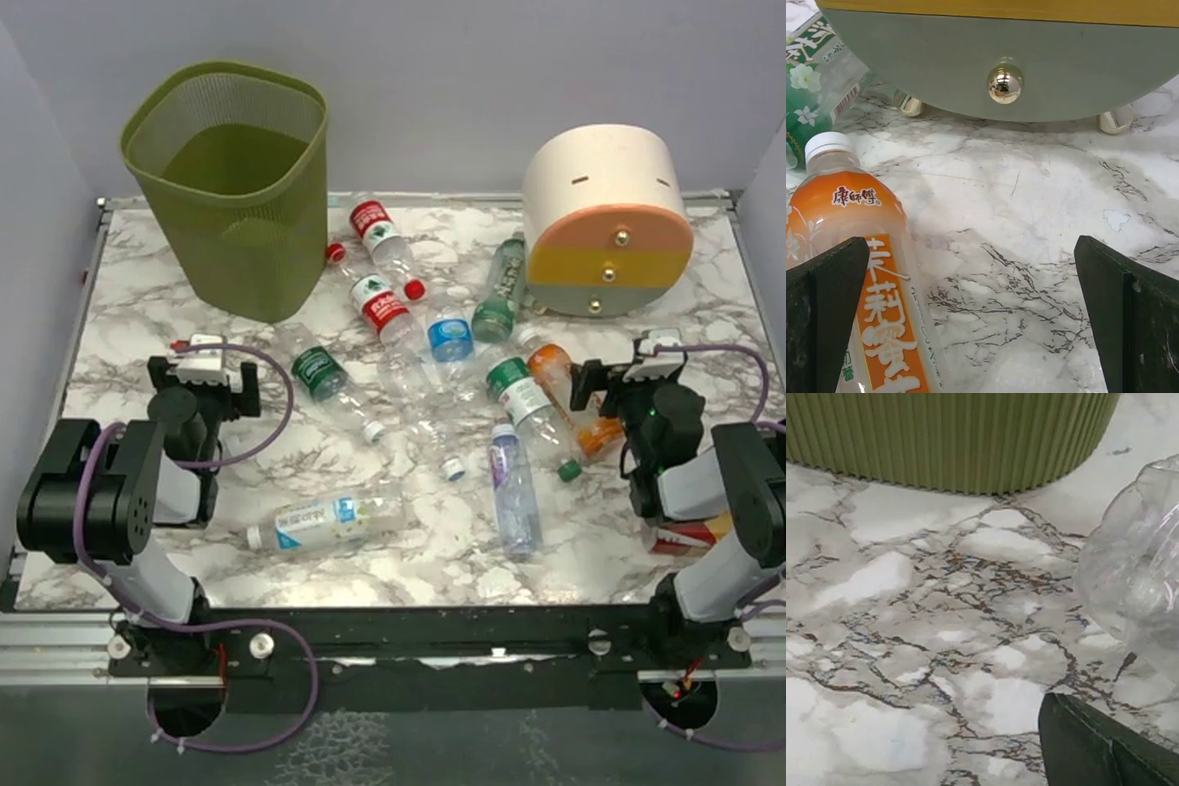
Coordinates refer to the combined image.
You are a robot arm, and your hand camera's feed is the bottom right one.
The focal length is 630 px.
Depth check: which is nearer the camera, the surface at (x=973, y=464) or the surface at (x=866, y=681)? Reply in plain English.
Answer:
The closer one is the surface at (x=866, y=681).
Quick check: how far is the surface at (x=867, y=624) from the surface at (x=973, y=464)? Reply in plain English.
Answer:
Around 0.076 meters.
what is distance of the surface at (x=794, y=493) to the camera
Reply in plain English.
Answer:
Estimated at 0.263 meters.
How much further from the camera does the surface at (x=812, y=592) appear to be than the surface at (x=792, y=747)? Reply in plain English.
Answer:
That's about 0.036 meters.
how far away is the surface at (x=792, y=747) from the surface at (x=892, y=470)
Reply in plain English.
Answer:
Estimated: 0.120 meters.
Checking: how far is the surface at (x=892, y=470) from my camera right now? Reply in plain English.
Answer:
Estimated at 0.259 meters.
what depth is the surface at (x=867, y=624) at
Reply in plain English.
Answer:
It's about 0.228 meters away.
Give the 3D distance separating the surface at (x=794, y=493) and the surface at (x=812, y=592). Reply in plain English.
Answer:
I'd say 0.053 meters.
